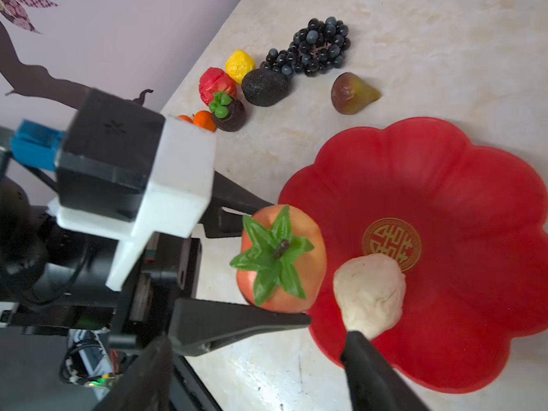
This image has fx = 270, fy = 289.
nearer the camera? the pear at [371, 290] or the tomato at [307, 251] The tomato
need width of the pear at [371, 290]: 6.7 cm
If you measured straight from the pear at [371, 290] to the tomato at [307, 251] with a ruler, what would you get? 14.1 cm
